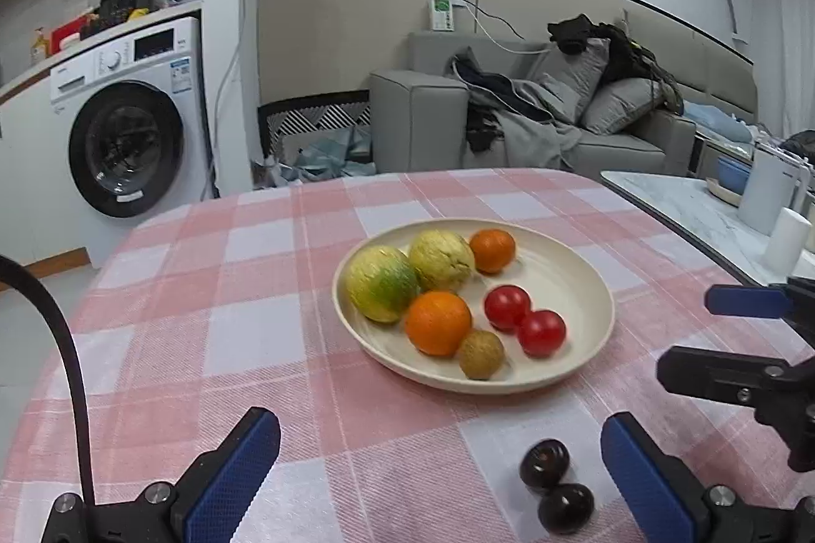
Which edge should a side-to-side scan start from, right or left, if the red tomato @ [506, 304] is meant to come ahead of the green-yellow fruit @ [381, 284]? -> Right.
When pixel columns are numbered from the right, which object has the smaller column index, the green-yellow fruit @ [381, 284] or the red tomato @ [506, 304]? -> The red tomato.
